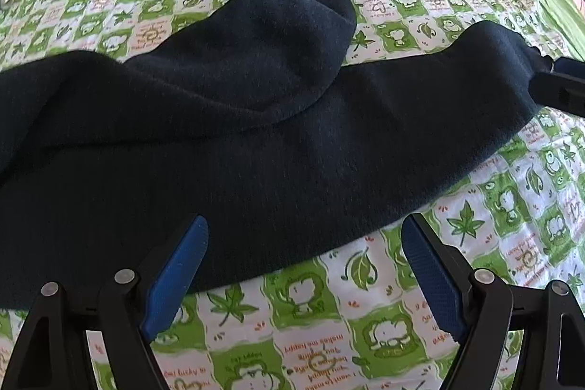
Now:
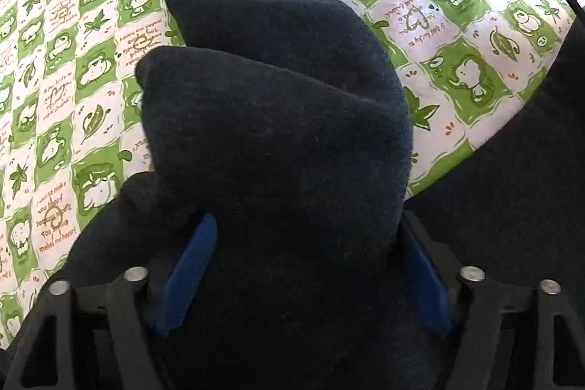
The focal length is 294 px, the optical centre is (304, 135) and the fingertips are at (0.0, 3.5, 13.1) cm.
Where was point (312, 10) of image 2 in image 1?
out of view
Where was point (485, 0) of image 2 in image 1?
[427, 9]
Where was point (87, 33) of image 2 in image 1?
out of view
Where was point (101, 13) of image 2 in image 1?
out of view
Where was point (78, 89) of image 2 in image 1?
out of view
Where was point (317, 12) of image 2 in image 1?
out of view
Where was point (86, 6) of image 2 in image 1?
out of view
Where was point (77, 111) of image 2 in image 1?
out of view
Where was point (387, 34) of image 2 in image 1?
[360, 9]
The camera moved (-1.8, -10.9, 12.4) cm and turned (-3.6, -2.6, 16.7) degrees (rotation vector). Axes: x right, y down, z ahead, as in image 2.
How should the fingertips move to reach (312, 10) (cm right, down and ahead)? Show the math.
Match in image 1: out of view, so can't triangulate
Estimated depth ~ 13.6 cm
Right of the camera ~ 0.4 cm
Down from the camera ~ -6.2 cm
From the fingertips = (right, down, depth) - fingertips = (0.4, -6.2, 13.6) - (0.0, 3.5, 13.1) = (0.4, -9.7, 0.5) cm
If I closed now, would that point be between the fingertips? no
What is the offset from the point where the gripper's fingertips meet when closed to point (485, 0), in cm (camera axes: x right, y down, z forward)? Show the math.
Match in image 1: (427, 9)
Lens distortion: too large to triangulate
Estimated depth ~ 15.8 cm
Right of the camera ~ 12.5 cm
Down from the camera ~ -9.3 cm
From the fingertips = (right, down, depth) - fingertips = (12.5, -9.3, 15.8) - (0.0, 3.5, 13.1) = (12.5, -12.8, 2.7) cm
If I closed now, would that point be between the fingertips? no
